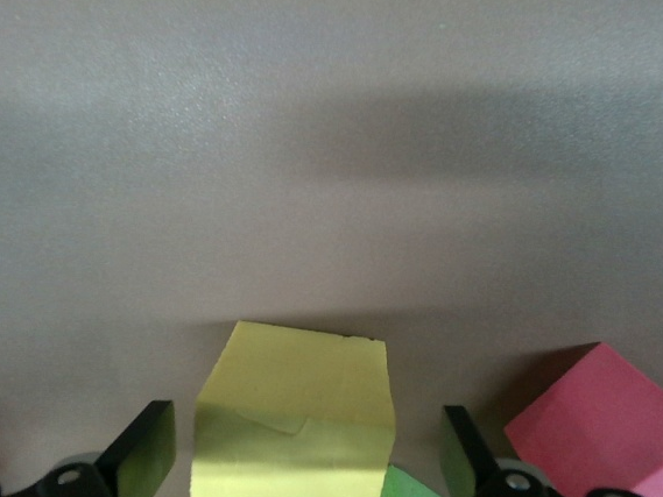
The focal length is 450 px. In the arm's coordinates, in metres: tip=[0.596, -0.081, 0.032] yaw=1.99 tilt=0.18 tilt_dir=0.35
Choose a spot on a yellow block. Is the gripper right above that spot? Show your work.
Yellow block: pixel (293, 427)
Spot straight below the gripper: (308, 428)
Error right in the image ≈ -0.003 m
Error up in the image ≈ 0.016 m
Image right, in the arm's axes = (cos(yaw), sin(yaw)) = (cos(1.99), sin(1.99)) = (-0.407, 0.913)
Image up, in the arm's axes = (-sin(yaw), cos(yaw)) = (-0.913, -0.407)
Move = error right × image right + error up × image up = -0.003 × (-0.407, 0.913) + 0.016 × (-0.913, -0.407) = (-0.013, -0.009) m
Goal = tip + move = (0.596, -0.081) + (-0.013, -0.009) = (0.583, -0.090) m
Distance to move = √((-0.013)² + (-0.009)²) = 0.016 m
Lined up (within 0.02 m)? 0.016 < 0.02, so yes
